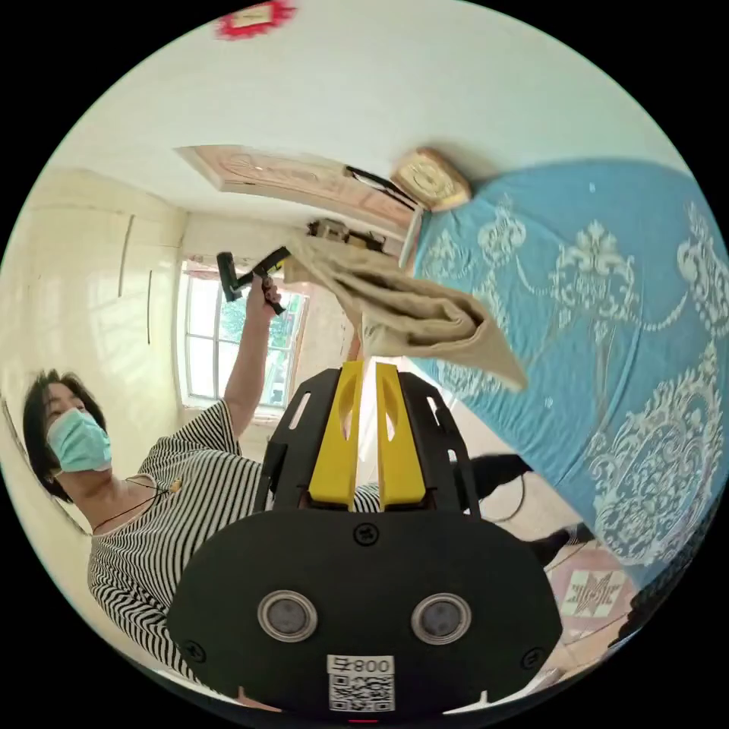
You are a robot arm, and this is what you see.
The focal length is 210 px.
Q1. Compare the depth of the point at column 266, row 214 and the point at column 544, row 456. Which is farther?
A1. The point at column 266, row 214, by depth.

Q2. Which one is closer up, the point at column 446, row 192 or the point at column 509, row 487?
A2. The closer one is the point at column 446, row 192.

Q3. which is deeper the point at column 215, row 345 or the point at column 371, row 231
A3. I'd go with the point at column 215, row 345.

